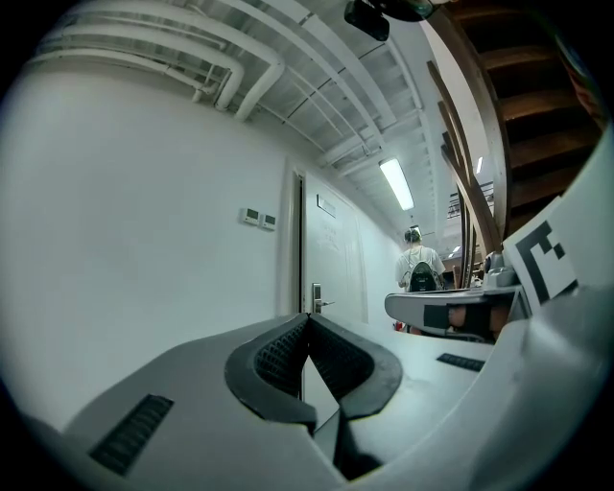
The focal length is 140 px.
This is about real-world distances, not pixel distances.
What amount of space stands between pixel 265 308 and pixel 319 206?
2.842ft

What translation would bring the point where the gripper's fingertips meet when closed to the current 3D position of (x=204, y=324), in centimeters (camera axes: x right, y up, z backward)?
(-44.4, -28.8, -38.1)

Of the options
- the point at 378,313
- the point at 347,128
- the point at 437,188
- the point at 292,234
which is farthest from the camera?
the point at 437,188

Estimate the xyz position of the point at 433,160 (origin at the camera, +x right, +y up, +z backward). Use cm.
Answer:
(178.6, 119.6, -151.1)

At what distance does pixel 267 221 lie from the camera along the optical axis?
33.04 inches

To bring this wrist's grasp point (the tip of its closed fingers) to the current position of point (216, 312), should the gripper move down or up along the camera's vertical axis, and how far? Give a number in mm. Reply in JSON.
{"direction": "down", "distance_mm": 246}

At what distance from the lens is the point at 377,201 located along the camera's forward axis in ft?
8.936

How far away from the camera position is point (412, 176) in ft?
6.502

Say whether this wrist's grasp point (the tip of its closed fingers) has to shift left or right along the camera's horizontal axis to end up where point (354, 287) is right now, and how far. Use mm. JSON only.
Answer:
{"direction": "right", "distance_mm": 481}

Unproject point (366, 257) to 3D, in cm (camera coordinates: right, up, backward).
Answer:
(76.4, -17.6, -182.4)

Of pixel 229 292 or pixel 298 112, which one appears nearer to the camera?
pixel 229 292

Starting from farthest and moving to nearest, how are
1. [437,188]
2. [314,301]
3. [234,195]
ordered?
1. [437,188]
2. [314,301]
3. [234,195]

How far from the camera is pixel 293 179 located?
1.085m

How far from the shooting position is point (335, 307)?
1076 mm

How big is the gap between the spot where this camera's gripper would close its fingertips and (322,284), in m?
0.927

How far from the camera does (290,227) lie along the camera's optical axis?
0.947m

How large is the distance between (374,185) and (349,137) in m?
1.313

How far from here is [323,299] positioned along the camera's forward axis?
38.36 inches

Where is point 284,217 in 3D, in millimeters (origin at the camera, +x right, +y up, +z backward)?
(-159, 183, -963)

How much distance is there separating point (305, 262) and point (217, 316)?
22.71 inches

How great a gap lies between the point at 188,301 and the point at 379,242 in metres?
2.699

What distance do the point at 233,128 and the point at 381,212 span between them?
3.227 metres

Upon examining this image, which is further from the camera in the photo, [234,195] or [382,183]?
[382,183]

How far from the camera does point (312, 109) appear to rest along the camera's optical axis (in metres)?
1.093

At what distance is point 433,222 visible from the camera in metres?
3.543

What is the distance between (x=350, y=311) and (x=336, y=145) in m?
1.667

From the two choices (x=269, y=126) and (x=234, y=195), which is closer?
(x=234, y=195)
